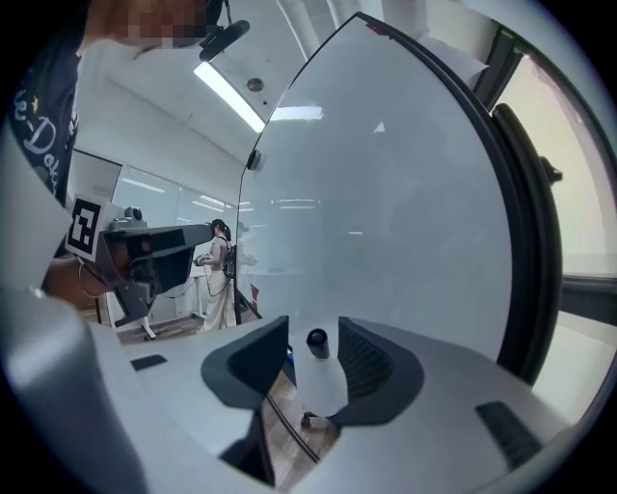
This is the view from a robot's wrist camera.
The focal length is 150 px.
Input: Give the depth of the spot at (205, 214) relative to the camera. Round it.
Output: About 264 cm.
Input: In this picture, how far from the camera is the spot at (324, 288)? Round it.
Output: About 22 cm.
Input: what depth is the spot at (375, 198) at
Round it.
Output: About 15 cm.
Input: Q: distance between the spot at (312, 223) and the spot at (324, 288)? Round it.
Output: About 11 cm.
Input: How far away does the spot at (406, 245) sit from the point where this was shot? Round it.
Output: About 12 cm.
Input: If I drew a straight line from the spot at (312, 133) to the spot at (205, 214), how long would it be? Round it.
Output: About 327 cm.
